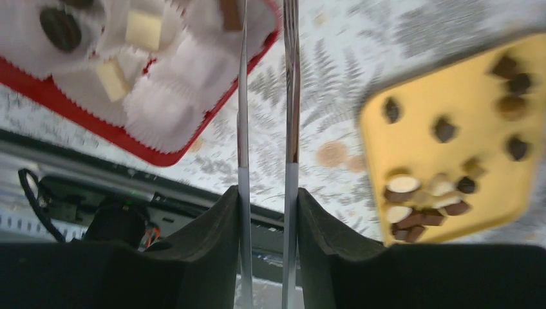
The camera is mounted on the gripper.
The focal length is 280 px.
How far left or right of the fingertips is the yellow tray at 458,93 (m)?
Right by 0.21 m.
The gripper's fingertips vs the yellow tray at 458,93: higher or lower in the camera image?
Lower.
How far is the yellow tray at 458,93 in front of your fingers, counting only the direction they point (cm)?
18 cm.
